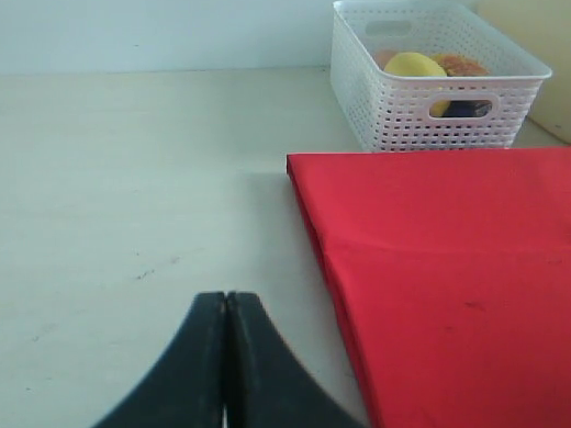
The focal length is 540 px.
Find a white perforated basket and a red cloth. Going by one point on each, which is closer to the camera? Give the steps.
White perforated basket: at (387, 107), depth: about 46.2 cm
Red cloth: at (448, 249), depth: about 37.8 cm
Compare the depths: 37.8 < 46.2
Closer to the camera: red cloth
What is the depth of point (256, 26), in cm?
65.2
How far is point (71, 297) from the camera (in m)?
0.362
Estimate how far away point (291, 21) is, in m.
0.653
